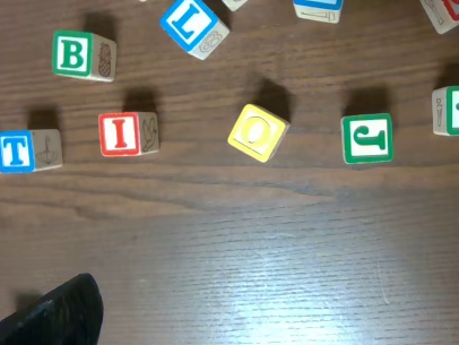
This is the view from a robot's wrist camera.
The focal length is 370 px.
Prompt: If you numbered the green cube seen at 84,52 and the yellow-faced cube seen at 260,128 from left to right, which would get number 1: the yellow-faced cube seen at 260,128 or the green cube seen at 84,52?
Response: the green cube

Prompt: If I'm looking into the lens and want the yellow-faced cube seen at 260,128 moved next to the green cube seen at 84,52, do I move it to my right or left?
Response: right

Prompt: If a loop walks image rows from top to bottom, which of the green cube seen at 84,52 or the yellow-faced cube seen at 260,128 does it hit first?
Response: the green cube

